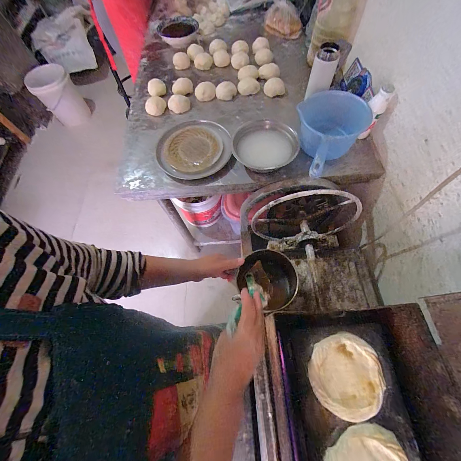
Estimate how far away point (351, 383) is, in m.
0.419
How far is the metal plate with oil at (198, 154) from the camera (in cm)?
69.5
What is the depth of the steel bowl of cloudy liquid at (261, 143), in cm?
66.9
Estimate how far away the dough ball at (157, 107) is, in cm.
78.0
